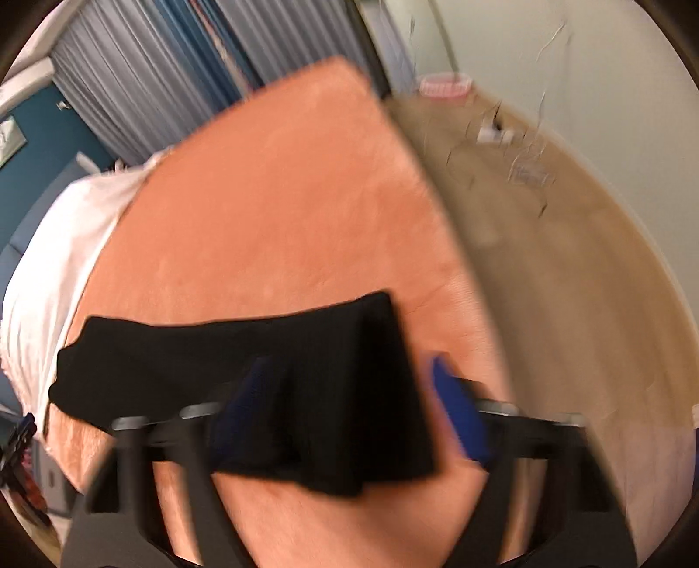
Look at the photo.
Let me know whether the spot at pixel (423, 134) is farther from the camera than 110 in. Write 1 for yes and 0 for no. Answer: 0
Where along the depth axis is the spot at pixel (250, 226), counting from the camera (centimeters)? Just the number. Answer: 31.5
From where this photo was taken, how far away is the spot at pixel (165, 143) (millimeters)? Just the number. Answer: 1680
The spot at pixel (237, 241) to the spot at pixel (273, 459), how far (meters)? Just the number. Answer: 0.252
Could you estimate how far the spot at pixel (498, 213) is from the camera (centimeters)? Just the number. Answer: 75.3
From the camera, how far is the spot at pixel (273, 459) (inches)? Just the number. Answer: 5.7
